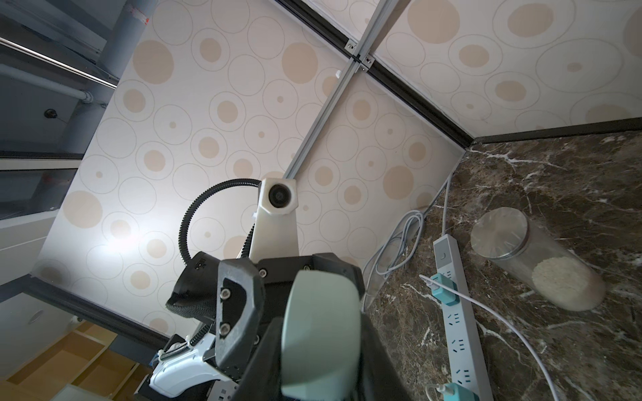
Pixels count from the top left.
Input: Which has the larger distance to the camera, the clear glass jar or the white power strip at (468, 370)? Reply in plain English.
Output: Between the clear glass jar and the white power strip at (468, 370), the greater distance from the camera belongs to the white power strip.
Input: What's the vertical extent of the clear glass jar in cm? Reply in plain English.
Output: The clear glass jar rises 15.6 centimeters from the work surface.
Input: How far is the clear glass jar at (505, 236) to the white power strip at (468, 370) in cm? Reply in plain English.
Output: The 3D distance between the clear glass jar at (505, 236) and the white power strip at (468, 370) comes to 22.1 centimeters.
